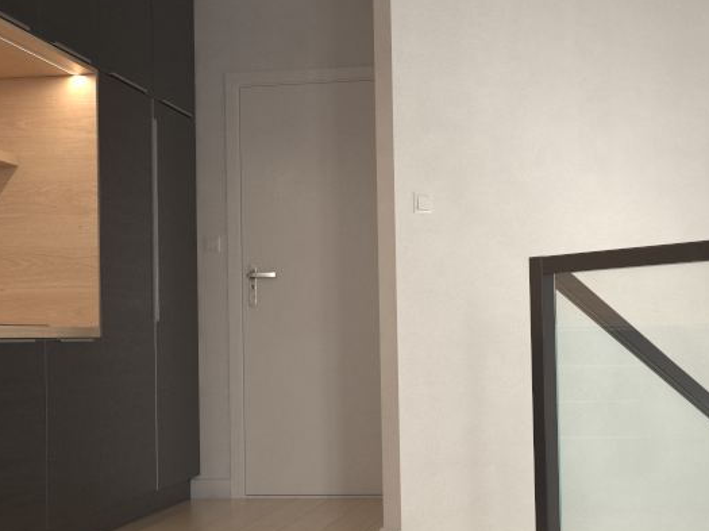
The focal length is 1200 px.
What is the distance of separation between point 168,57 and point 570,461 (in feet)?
10.8

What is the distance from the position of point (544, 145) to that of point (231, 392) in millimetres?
2191

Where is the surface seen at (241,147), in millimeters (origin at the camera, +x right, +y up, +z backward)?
(-568, 591, -6090)

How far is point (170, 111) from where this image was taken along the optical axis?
5.78 meters

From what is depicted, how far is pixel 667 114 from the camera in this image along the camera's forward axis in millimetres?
5128

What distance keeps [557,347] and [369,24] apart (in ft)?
10.1

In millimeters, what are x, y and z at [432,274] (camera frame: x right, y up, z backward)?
(287, -35, -4365)

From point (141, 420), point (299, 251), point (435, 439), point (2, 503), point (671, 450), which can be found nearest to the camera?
point (671, 450)

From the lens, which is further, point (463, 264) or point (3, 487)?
point (463, 264)

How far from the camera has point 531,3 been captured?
4.72 metres

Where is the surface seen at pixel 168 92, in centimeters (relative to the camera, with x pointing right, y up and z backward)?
(-88, 82, -575)

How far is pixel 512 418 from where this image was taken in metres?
4.54

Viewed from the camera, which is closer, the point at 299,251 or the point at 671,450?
the point at 671,450

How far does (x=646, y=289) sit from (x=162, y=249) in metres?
3.04

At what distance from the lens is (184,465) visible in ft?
19.0

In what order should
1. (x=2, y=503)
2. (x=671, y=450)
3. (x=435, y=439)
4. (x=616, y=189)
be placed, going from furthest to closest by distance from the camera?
(x=616, y=189) > (x=435, y=439) > (x=2, y=503) > (x=671, y=450)

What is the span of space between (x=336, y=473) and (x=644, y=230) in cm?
197

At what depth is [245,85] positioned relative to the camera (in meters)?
6.10

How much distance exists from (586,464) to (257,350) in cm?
301

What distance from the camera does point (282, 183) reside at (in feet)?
19.8

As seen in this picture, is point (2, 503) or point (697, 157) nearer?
point (2, 503)

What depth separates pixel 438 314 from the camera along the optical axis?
437 centimetres

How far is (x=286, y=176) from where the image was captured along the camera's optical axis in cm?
603
